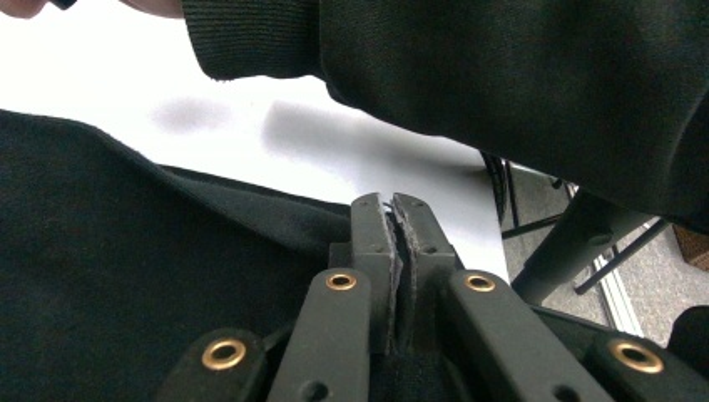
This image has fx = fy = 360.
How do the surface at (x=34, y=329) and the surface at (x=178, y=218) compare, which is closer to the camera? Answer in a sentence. Looking at the surface at (x=34, y=329) and the surface at (x=178, y=218), what sits nearer the lens is the surface at (x=34, y=329).
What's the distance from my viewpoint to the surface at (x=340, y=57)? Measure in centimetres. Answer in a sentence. From where the picture was taken, the surface at (x=340, y=57) is about 15.4 cm away.
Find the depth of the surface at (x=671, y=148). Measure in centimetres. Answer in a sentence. The surface at (x=671, y=148) appears at a camera distance of 16.3 cm.
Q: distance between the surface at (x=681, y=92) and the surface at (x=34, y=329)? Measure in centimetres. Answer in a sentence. Taking depth into account, the surface at (x=681, y=92) and the surface at (x=34, y=329) are 26.5 cm apart.
